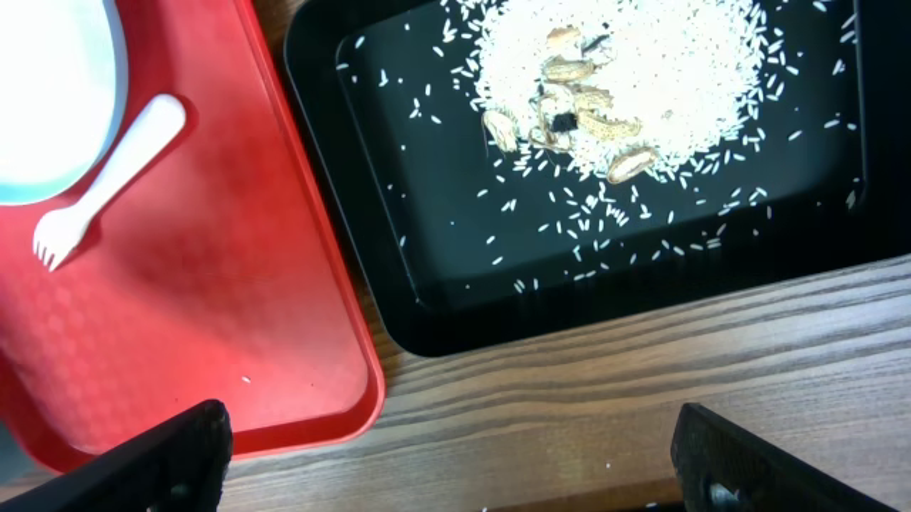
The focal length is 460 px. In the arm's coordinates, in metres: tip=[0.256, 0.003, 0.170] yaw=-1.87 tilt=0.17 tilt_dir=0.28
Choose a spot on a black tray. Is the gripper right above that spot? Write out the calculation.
Black tray: at (453, 310)
Spot straight below the gripper: (481, 227)
Offset right in the picture ≈ -0.016 m
Offset up in the picture ≈ -0.052 m
Picture right, in the arm's axes = (cos(yaw), sin(yaw)) = (cos(-1.87), sin(-1.87)) = (-0.295, -0.956)
Picture up, in the arm's axes = (-sin(yaw), cos(yaw)) = (0.956, -0.295)
Move = offset right × picture right + offset up × picture up = -0.016 × (-0.295, -0.956) + (-0.052) × (0.956, -0.295) = (-0.045, 0.031) m
Goal = tip + move = (0.256, 0.003) + (-0.045, 0.031) = (0.211, 0.034) m
Length of the move = √((-0.045)² + 0.031²) = 0.055 m
Lined up (within 0.02 m)? 0.055 ≥ 0.02, so no
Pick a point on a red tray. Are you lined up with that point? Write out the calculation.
Red tray: at (197, 310)
Spot straight below the gripper: (481, 227)
Offset right in the picture ≈ -0.186 m
Offset up in the picture ≈ -0.062 m
Picture right, in the arm's axes = (cos(yaw), sin(yaw)) = (cos(-1.87), sin(-1.87)) = (-0.295, -0.956)
Picture up, in the arm's axes = (-sin(yaw), cos(yaw)) = (0.956, -0.295)
Move = offset right × picture right + offset up × picture up = -0.186 × (-0.295, -0.956) + (-0.062) × (0.956, -0.295) = (-0.004, 0.196) m
Goal = tip + move = (0.256, 0.003) + (-0.004, 0.196) = (0.252, 0.199) m
Length of the move = √((-0.004)² + 0.196²) = 0.196 m
Lined up (within 0.02 m)? 0.196 ≥ 0.02, so no
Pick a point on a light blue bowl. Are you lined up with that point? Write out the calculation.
Light blue bowl: at (90, 37)
Spot straight below the gripper: (481, 227)
Offset right in the picture ≈ -0.217 m
Offset up in the picture ≈ 0.104 m
Picture right, in the arm's axes = (cos(yaw), sin(yaw)) = (cos(-1.87), sin(-1.87)) = (-0.295, -0.956)
Picture up, in the arm's axes = (-sin(yaw), cos(yaw)) = (0.956, -0.295)
Move = offset right × picture right + offset up × picture up = -0.217 × (-0.295, -0.956) + 0.104 × (0.956, -0.295) = (0.163, 0.177) m
Goal = tip + move = (0.256, 0.003) + (0.163, 0.177) = (0.419, 0.180) m
Length of the move = √(0.163² + 0.177²) = 0.241 m
Lined up (within 0.02 m)? 0.241 ≥ 0.02, so no
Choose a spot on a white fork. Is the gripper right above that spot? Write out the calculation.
White fork: at (160, 121)
Spot straight below the gripper: (481, 227)
Offset right in the picture ≈ -0.186 m
Offset up in the picture ≈ 0.059 m
Picture right, in the arm's axes = (cos(yaw), sin(yaw)) = (cos(-1.87), sin(-1.87)) = (-0.295, -0.956)
Picture up, in the arm's axes = (-sin(yaw), cos(yaw)) = (0.956, -0.295)
Move = offset right × picture right + offset up × picture up = -0.186 × (-0.295, -0.956) + 0.059 × (0.956, -0.295) = (0.111, 0.160) m
Goal = tip + move = (0.256, 0.003) + (0.111, 0.160) = (0.367, 0.163) m
Length of the move = √(0.111² + 0.160²) = 0.195 m
Lined up (within 0.02 m)? 0.195 ≥ 0.02, so no
